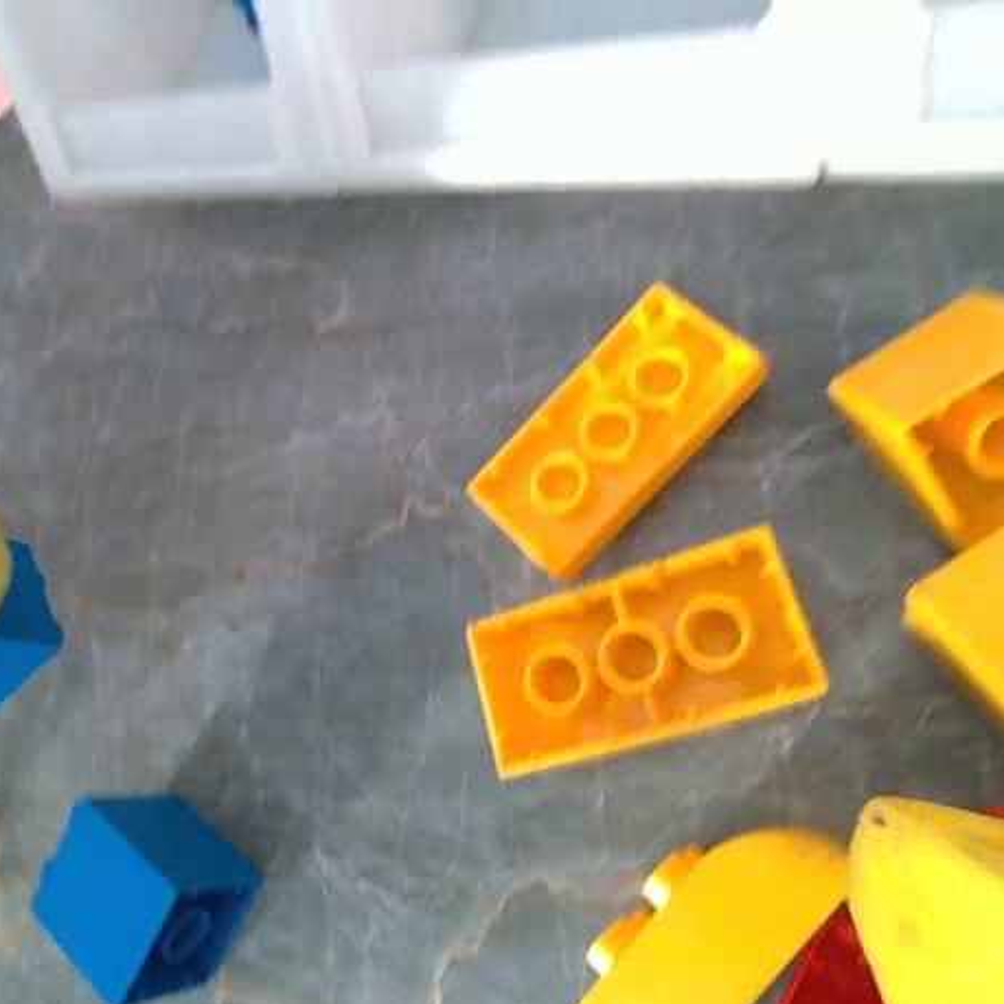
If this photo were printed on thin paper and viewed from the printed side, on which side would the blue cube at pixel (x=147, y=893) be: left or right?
left
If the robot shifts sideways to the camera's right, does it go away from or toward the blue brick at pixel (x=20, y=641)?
away from
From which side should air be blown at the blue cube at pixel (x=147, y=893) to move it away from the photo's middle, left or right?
right
